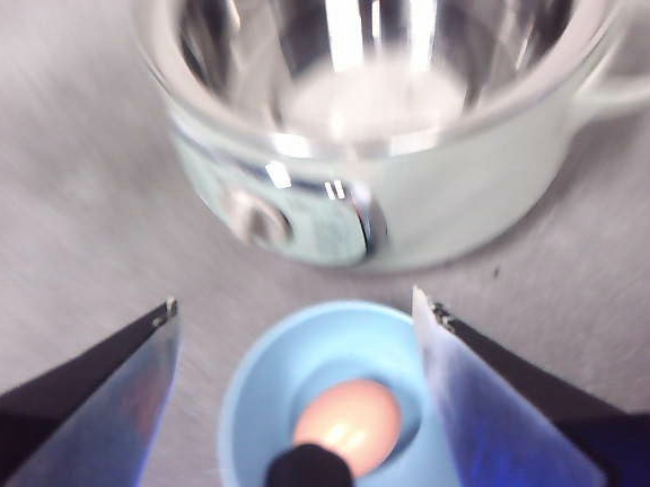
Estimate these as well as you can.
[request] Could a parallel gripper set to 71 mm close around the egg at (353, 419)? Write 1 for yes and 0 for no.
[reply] 1
